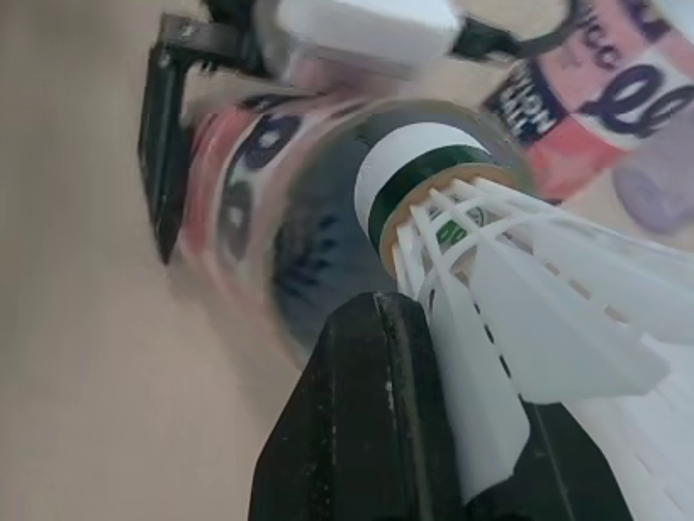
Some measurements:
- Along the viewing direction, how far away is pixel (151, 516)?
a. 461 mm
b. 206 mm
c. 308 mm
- b
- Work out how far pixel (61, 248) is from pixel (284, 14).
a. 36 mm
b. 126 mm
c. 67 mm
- b
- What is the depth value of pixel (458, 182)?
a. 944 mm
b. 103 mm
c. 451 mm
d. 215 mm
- b
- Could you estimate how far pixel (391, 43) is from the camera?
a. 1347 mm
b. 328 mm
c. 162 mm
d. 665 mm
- c
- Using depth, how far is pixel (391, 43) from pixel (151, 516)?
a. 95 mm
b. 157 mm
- b
